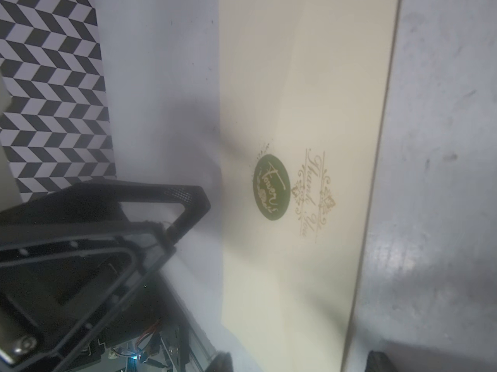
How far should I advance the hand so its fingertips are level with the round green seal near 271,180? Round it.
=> ~0.06m
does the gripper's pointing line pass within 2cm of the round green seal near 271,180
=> no
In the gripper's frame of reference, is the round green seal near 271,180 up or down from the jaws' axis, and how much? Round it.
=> 0.05m up
